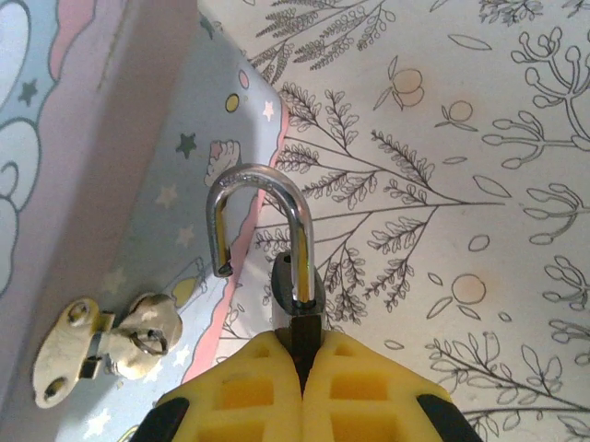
Question: Estimate the true distance between the surface at (299, 238) and the surface at (164, 379).
1: 6.6 centimeters
2: 3.3 centimeters
Answer: 1: 6.6 centimeters

Question: Say which is nearer to the lens: the surface at (164, 379) or the surface at (340, 19).
1: the surface at (340, 19)
2: the surface at (164, 379)
Answer: 2: the surface at (164, 379)

Question: What's the range from the camera to the surface at (299, 238)?
1: 4.4 centimeters
2: 14.2 centimeters
3: 7.9 centimeters
4: 25.6 centimeters
Answer: 3: 7.9 centimeters

